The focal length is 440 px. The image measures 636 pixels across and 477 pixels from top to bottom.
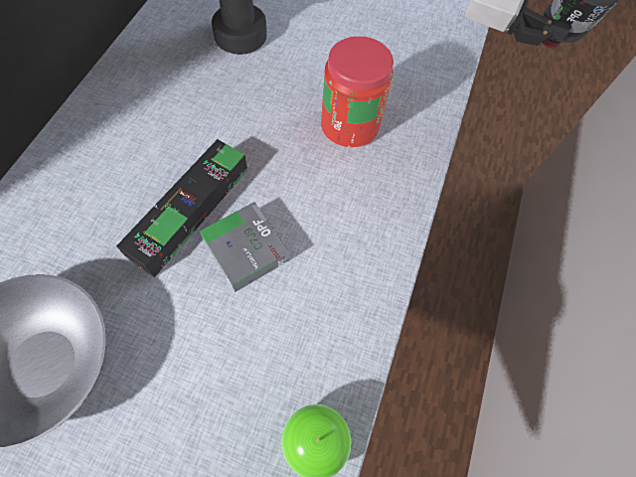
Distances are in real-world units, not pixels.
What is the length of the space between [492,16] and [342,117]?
0.745 feet

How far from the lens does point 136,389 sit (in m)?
0.474

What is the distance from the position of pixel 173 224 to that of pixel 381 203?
270 mm

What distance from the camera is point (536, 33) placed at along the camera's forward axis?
0.552m

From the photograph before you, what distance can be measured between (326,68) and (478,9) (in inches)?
8.19

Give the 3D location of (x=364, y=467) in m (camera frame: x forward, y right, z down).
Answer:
(1.075, 0.112, 0.563)

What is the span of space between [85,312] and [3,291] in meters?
0.091

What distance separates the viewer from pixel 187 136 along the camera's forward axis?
2.053ft

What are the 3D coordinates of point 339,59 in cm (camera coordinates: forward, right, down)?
(53.2, 2.5, -21.7)

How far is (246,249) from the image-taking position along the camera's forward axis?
0.523 meters

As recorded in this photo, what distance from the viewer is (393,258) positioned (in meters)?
0.557

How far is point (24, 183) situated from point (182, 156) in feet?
0.700

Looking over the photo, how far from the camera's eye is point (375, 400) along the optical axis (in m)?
0.481

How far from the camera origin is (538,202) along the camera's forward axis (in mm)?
1272

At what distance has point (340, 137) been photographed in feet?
1.996

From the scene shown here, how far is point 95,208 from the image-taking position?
0.569 metres

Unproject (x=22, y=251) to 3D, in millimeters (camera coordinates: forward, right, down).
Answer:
(537, -372, 17)
